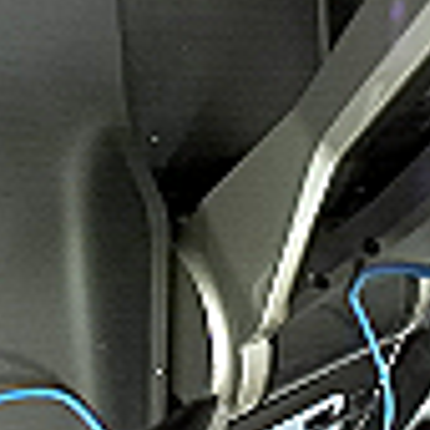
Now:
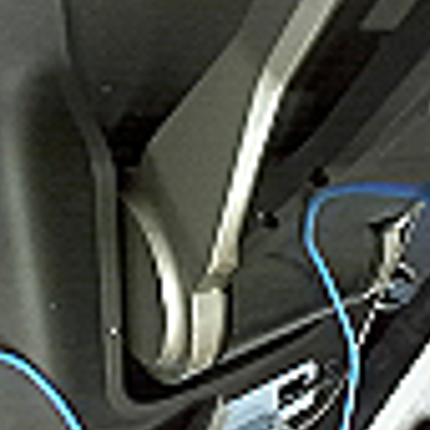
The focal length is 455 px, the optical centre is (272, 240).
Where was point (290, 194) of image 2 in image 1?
[341, 260]
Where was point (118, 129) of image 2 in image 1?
[168, 170]
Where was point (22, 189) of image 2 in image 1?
[80, 238]
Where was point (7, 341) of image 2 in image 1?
[58, 379]
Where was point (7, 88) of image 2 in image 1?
[71, 145]
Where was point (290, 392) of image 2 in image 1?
[320, 422]
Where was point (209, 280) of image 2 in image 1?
[259, 335]
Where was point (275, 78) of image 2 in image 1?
[331, 150]
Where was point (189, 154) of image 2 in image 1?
[243, 214]
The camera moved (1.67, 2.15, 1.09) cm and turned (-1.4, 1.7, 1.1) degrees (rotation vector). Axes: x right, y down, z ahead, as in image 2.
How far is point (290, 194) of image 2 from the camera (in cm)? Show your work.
Same point in image 1: (341, 260)
Lens distortion: small
Corrected for the turn = (341, 260) rotated by (1.4, -1.7, -1.1) degrees = (327, 248)
Disparity in y = 248 - 194 = 54 px
Pixels from centre = 248 - 240 = 8 px
Depth = (focal length · move down - pixels from centre · move ahead) / disparity = (455 · 2.15 - 8 · 1.09) / 54 = (978.25 - 8.72) / 54 = 969.53 / 54 = 18.0 cm
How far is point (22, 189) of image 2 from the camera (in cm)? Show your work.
Same point in image 1: (80, 238)
Lens distortion: small
Corrected for the turn = (80, 238) rotated by (1.4, -1.7, -1.1) degrees = (64, 231)
Disparity in x = 64 - 22 = 42 px
Pixels from centre = 64 - 272 = -208 px
Depth = (focal length · move right - pixels from centre · move ahead) / disparity = (455 · 1.67 - (-208) · 1.09) / 42 = (759.85 - (-226.72)) / 42 = 986.57 / 42 = 23.5 cm
